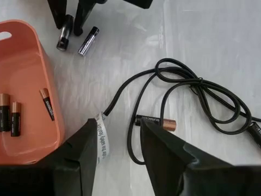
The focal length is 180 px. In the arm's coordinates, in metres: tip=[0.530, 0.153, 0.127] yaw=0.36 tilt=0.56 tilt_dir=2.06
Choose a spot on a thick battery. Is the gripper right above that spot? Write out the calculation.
Thick battery: pixel (64, 32)
Going straight down, the gripper lands at: (121, 131)
Gap right in the picture ≈ -0.077 m
Gap up in the picture ≈ 0.133 m
Picture right, in the arm's axes = (cos(yaw), sin(yaw)) = (cos(0.36), sin(0.36)) = (0.936, 0.352)
Picture up, in the arm's axes = (-sin(yaw), cos(yaw)) = (-0.352, 0.936)
Move = gap right × picture right + gap up × picture up = -0.077 × (0.936, 0.352) + 0.133 × (-0.352, 0.936) = (-0.119, 0.097) m
Goal = tip + move = (0.530, 0.153) + (-0.119, 0.097) = (0.411, 0.250) m
Distance to move = √((-0.119)² + 0.097²) = 0.154 m
Lined up (within 0.02 m)? 0.154 ≥ 0.02, so no
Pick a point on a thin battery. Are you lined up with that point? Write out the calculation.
Thin battery: pixel (87, 40)
Going straight down, the gripper lands at: (121, 131)
Gap right in the picture ≈ -0.045 m
Gap up in the picture ≈ 0.122 m
Picture right, in the arm's axes = (cos(yaw), sin(yaw)) = (cos(0.36), sin(0.36)) = (0.936, 0.352)
Picture up, in the arm's axes = (-sin(yaw), cos(yaw)) = (-0.352, 0.936)
Move = gap right × picture right + gap up × picture up = -0.045 × (0.936, 0.352) + 0.122 × (-0.352, 0.936) = (-0.085, 0.098) m
Goal = tip + move = (0.530, 0.153) + (-0.085, 0.098) = (0.445, 0.251) m
Distance to move = √((-0.085)² + 0.098²) = 0.130 m
Lined up (within 0.02 m)? 0.130 ≥ 0.02, so no
